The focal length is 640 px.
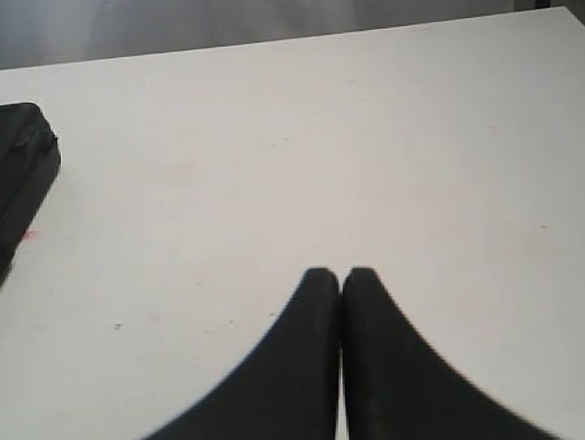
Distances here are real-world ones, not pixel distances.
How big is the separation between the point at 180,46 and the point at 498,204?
56.7 centimetres

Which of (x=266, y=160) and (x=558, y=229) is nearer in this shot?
(x=558, y=229)

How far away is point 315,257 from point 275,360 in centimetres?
31.4

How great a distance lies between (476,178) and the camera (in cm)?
43.8

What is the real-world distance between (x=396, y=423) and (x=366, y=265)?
1.055 feet

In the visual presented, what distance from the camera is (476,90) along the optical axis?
0.533 m

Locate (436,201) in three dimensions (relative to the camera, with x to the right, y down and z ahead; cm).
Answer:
(9.7, -1.2, 42.4)

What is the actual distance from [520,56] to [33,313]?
45.2 cm

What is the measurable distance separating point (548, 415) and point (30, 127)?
385 millimetres

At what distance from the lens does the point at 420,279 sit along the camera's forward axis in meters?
0.371

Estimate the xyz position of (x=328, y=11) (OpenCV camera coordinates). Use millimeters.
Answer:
(47, -270, 810)

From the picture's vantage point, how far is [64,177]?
508mm

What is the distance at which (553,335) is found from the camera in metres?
0.329

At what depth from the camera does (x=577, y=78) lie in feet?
1.729

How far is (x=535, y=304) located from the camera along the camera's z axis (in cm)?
34.6

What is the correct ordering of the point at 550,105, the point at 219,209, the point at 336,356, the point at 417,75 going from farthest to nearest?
the point at 417,75 > the point at 550,105 > the point at 219,209 > the point at 336,356

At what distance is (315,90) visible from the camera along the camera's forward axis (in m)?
0.570

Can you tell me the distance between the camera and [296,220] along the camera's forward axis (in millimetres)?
430

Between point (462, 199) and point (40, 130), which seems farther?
point (40, 130)

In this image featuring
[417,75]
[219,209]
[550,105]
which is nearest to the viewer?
[219,209]

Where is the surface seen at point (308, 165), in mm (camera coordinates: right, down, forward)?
(12, -41, 478)

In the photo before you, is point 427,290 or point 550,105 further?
point 550,105

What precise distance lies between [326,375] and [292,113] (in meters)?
0.473
